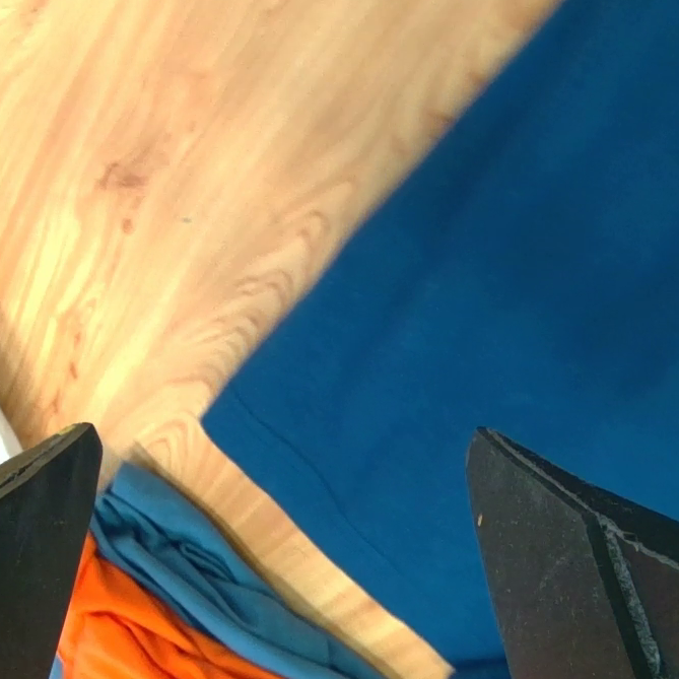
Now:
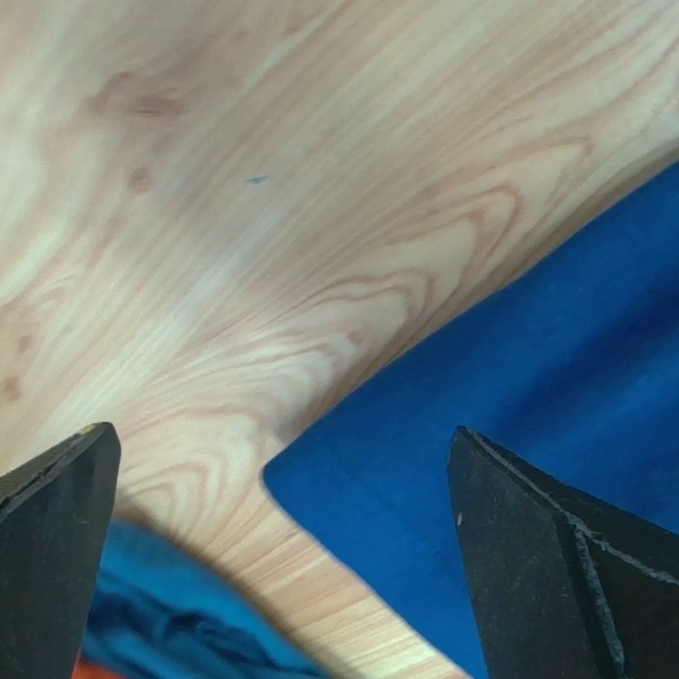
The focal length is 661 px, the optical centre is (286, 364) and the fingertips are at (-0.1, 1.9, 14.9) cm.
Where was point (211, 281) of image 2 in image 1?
[172, 288]
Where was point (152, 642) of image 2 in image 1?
[147, 549]
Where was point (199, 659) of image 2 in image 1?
[180, 567]
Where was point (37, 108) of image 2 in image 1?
[74, 187]
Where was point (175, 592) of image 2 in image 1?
[165, 517]
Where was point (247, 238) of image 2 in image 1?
[186, 258]
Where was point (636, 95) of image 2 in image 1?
[373, 149]
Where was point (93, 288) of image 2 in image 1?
[111, 298]
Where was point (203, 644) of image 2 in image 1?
[185, 559]
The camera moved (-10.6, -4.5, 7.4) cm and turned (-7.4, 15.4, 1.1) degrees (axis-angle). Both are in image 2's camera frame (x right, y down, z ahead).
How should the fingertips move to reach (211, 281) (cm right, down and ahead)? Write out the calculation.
In image 1: (172, 288)
Lens distortion: small
Without the rotation = (172, 288) rotated by (7.4, -15.4, -1.1) degrees = (-33, 192)
Disparity in x = -33 − 211 = -244 px
Pixels from centre = -33 − 286 = -319 px
Depth = (focal length × move right − pixels from centre × move ahead) / disparity = (661 × (-10.6) − (-319) × 7.4) / (-244) = (-7006.6 − (-2360.6)) / (-244) = -4646 / (-244) = 19.0 cm
Right of the camera = (x − centre x) × depth / focal length = (211 − 286) × 19.0 / 661 = -2.2 cm
Down from the camera = (y − centre y) × depth / focal length = (281 − 364) × 19.0 / 661 = -2.4 cm
Offset = (right, down, depth) − fingertips = (-2.2, -2.4, 19.0) − (-0.1, 1.9, 14.9) = (-2.1, -4.3, 4.1) cm
Between the fingers? no
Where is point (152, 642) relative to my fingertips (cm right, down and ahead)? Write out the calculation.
In image 1: (147, 549)
Lens distortion: small
Without the rotation = (147, 549) rotated by (7.4, -15.4, -1.1) degrees = (-44, 477)
Disparity in x = -44 − 152 = -196 px
Pixels from centre = -44 − 286 = -330 px
Depth = (focal length × move right − pixels from centre × move ahead) / disparity = (661 × (-10.6) − (-330) × 7.4) / (-196) = (-7006.6 − (-2442)) / (-196) = -4564.6 / (-196) = 23.3 cm
Right of the camera = (x − centre x) × depth / focal length = (152 − 286) × 23.3 / 661 = -4.7 cm
Down from the camera = (y − centre y) × depth / focal length = (642 − 364) × 23.3 / 661 = 9.8 cm
Offset = (right, down, depth) − fingertips = (-4.7, 9.8, 23.3) − (-0.1, 1.9, 14.9) = (-4.6, 7.9, 8.4) cm
Between the fingers? no
